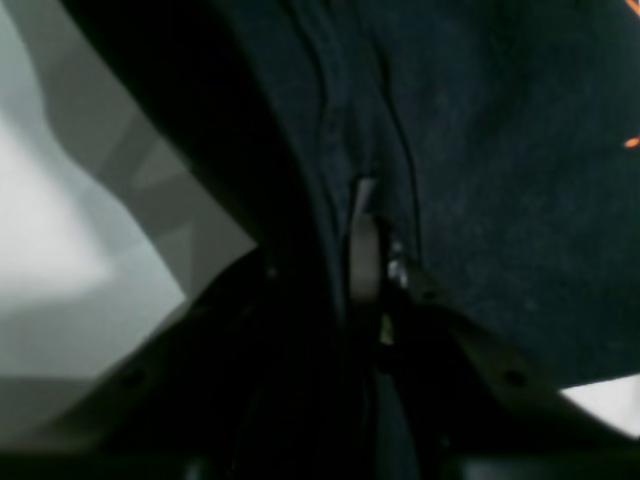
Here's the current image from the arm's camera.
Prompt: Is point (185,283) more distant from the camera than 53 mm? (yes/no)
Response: yes

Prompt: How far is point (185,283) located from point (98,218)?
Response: 30 mm

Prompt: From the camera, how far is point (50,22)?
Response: 99 mm

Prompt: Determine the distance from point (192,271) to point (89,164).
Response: 41 mm

